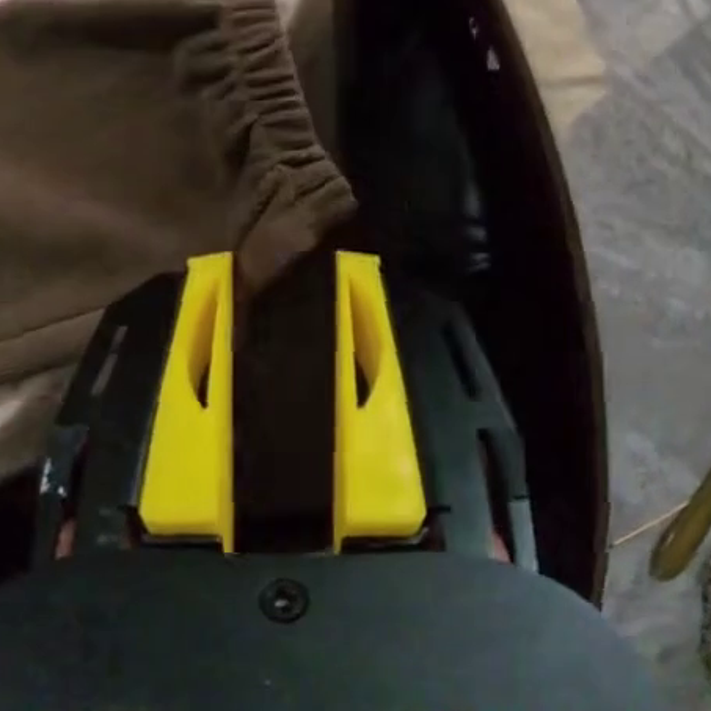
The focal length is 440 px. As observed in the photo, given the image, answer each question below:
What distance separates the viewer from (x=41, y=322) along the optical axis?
17.6 cm

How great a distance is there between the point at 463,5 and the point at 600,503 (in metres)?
0.289

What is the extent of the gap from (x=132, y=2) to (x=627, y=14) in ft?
0.927

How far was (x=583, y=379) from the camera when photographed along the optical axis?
0.685 feet

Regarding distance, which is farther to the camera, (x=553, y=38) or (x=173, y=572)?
(x=553, y=38)

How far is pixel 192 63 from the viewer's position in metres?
0.168

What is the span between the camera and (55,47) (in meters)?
0.160

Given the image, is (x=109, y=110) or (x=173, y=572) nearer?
(x=173, y=572)

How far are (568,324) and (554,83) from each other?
0.390ft

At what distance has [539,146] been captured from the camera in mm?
194

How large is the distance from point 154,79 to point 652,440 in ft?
1.023

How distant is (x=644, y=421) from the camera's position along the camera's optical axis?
0.662 ft

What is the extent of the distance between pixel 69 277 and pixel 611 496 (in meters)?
0.287

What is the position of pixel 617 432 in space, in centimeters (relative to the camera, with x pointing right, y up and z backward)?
(12.9, -4.2, -20.1)

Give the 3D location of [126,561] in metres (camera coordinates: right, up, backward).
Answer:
(-0.029, -0.029, -0.052)

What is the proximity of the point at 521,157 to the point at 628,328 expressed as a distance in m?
0.103

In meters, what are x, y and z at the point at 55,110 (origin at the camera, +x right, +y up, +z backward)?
(-0.154, 0.122, -0.167)

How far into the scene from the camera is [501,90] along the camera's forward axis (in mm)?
210

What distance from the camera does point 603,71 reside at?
0.601 ft

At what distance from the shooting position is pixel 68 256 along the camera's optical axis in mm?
174
